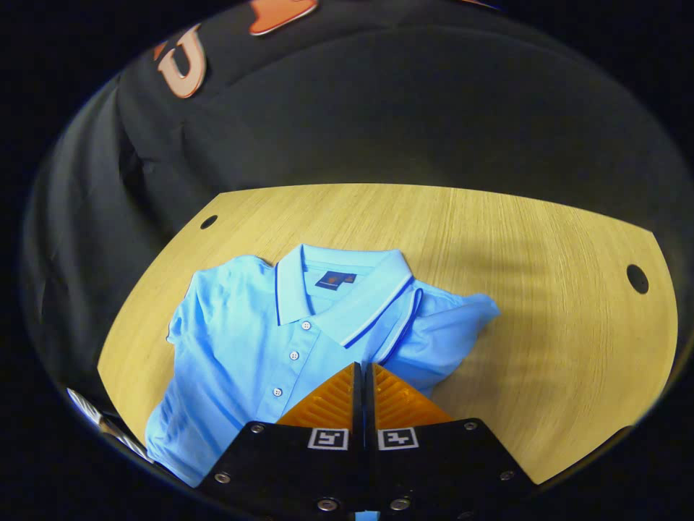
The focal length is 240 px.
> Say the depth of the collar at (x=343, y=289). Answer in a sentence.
The depth of the collar at (x=343, y=289) is 23.6 cm.
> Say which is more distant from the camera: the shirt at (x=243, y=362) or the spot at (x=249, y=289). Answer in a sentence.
Of the two, the shirt at (x=243, y=362) and the spot at (x=249, y=289), the farther is the spot at (x=249, y=289).
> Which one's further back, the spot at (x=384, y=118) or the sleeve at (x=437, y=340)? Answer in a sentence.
Seen from the camera, of the spot at (x=384, y=118) and the sleeve at (x=437, y=340) the further one is the spot at (x=384, y=118).
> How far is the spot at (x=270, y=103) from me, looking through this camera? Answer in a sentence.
In camera coordinates, the spot at (x=270, y=103) has a depth of 27.3 cm.
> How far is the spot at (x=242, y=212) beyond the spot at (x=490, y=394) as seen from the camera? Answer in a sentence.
In this image, the spot at (x=242, y=212) is behind the spot at (x=490, y=394) by roughly 33.3 cm.
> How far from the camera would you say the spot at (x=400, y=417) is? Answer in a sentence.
Relative to the camera, the spot at (x=400, y=417) sits at a depth of 7.8 cm.
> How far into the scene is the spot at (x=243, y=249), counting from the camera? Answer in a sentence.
From where the picture was taken, the spot at (x=243, y=249) is about 35.6 cm away.
